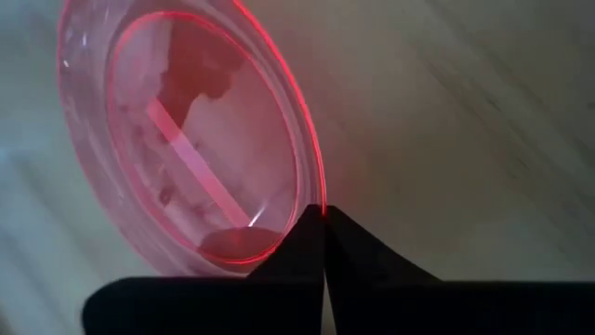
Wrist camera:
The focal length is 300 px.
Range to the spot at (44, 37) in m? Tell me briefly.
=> Somewhere near 0.186 metres.
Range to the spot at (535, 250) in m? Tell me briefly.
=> Somewhere near 0.097 metres.
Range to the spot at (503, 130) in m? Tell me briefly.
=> Somewhere near 0.092 metres.
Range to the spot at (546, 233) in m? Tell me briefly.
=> Somewhere near 0.094 metres.
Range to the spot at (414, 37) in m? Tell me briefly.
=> Somewhere near 0.097 metres.
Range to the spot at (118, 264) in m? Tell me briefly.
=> Somewhere near 0.216 metres.
